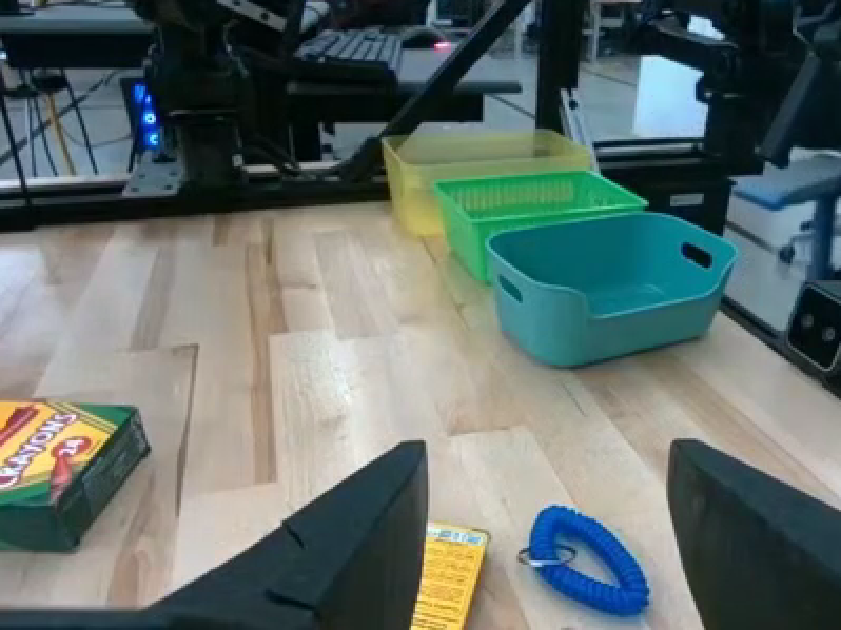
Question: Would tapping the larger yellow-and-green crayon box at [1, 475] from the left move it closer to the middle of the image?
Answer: Yes

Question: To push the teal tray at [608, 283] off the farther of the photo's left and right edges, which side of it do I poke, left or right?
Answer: Right

